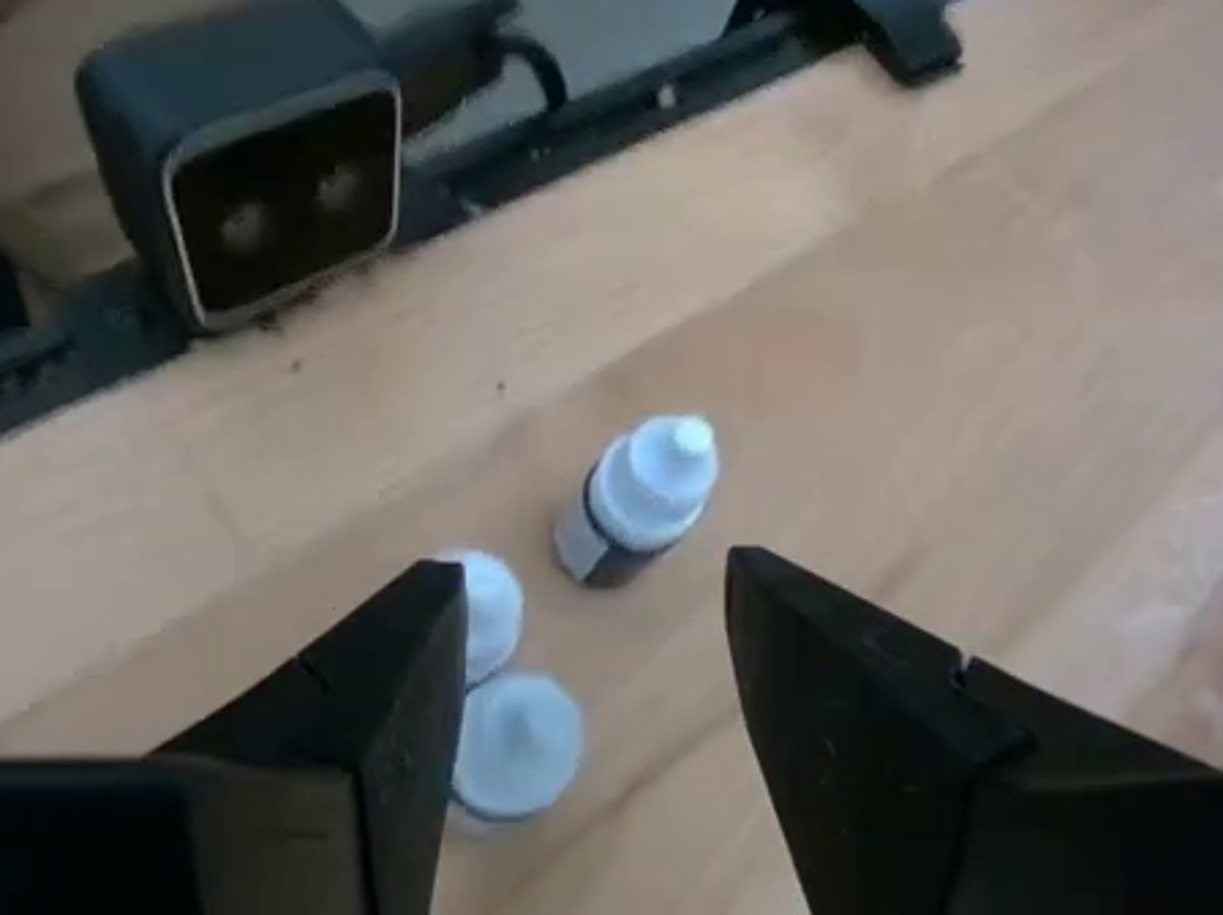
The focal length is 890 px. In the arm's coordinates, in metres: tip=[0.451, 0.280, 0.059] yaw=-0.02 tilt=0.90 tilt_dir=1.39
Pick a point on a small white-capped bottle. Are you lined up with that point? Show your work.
Small white-capped bottle: at (638, 505)
Spot straight below the gripper: (516, 686)
Gap right in the image ≈ 0.013 m
Gap up in the image ≈ 0.020 m
Image right, in the arm's axes = (cos(yaw), sin(yaw)) = (cos(-0.02), sin(-0.02)) = (1.000, -0.020)
Image up, in the arm's axes = (-sin(yaw), cos(yaw)) = (0.020, 1.000)
Move = gap right · image right + gap up · image up = 0.013 · (1.000, -0.020) + 0.020 · (0.020, 1.000) = (0.013, 0.020) m
New position = tip + move = (0.451, 0.280) + (0.013, 0.020) = (0.464, 0.300) m
Length of the move = √(0.013² + 0.020²) = 0.024 m
Lined up (within 0.02 m)? 0.024 ≥ 0.02, so no
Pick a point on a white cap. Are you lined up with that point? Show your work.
White cap: at (518, 755)
Spot straight below the gripper: (516, 686)
Gap right in the image ≈ -0.008 m
Gap up in the image ≈ -0.019 m
Image right, in the arm's axes = (cos(yaw), sin(yaw)) = (cos(-0.02), sin(-0.02)) = (1.000, -0.020)
Image up, in the arm's axes = (-sin(yaw), cos(yaw)) = (0.020, 1.000)
Move = gap right · image right + gap up · image up = -0.008 · (1.000, -0.020) + (-0.019) · (0.020, 1.000) = (-0.008, -0.019) m
New position = tip + move = (0.451, 0.280) + (-0.008, -0.019) = (0.443, 0.261) m
Length of the move = √((-0.008)² + (-0.019)²) = 0.021 m
Lined up (within 0.02 m)? 0.021 ≥ 0.02, so no
